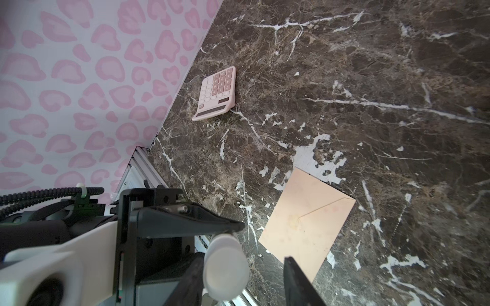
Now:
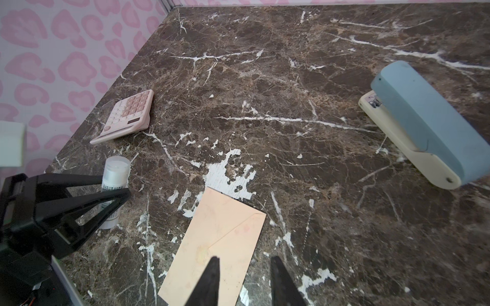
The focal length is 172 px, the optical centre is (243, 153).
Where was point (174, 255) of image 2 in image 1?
[268, 216]
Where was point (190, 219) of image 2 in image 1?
[280, 191]
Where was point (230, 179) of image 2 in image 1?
[318, 163]
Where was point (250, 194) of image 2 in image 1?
[339, 179]
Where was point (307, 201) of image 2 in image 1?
[403, 194]
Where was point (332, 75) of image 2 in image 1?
[466, 47]
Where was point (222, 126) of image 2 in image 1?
[310, 108]
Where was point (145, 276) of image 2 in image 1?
[246, 226]
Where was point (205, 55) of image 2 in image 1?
[288, 22]
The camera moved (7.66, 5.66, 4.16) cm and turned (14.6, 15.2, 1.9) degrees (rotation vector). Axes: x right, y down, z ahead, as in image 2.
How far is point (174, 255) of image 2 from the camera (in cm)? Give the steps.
Same point in image 1: (268, 216)
Lens distortion: small, but non-square pixels can throw off triangulation
Estimated depth: about 27.0 cm
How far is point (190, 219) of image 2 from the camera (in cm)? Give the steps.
Same point in image 1: (280, 191)
Lens distortion: small
With the camera's turn undone = (280, 191) rotated by (-14.6, -15.2, -1.9) degrees = (237, 239)
Shift in x = 237 - 190 = 47 px
Pixels from centre = 237 - 243 = -6 px
Depth = (focal length * move right - pixels from centre * move ahead) / shift = (172 * 7.66 - (-6) * 4.16) / 47 = (1317.52 - (-24.96)) / 47 = 1342.48 / 47 = 28.6 cm
